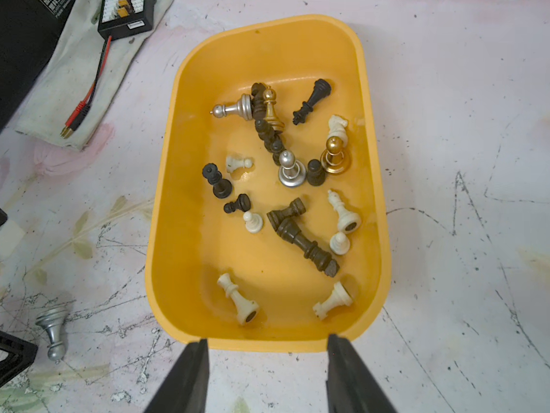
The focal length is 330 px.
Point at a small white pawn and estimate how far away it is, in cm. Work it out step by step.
Pixel: (245, 306)
Edge pixels: (227, 273), (251, 319)
Size in the image = sqrt((251 - 227)**2 + (319 - 273)**2) = 52 px
Real size ~ 4.0 cm
Depth = focal length * real size / size in the image = 330 * 4.0 / 52 = 25.4 cm
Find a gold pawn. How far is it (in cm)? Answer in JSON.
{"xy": [336, 160], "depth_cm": 27.7}
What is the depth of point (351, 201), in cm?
27.4
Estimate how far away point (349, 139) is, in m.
0.29
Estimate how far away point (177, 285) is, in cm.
25.7
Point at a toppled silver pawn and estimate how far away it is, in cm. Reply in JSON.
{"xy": [49, 320], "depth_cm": 30.3}
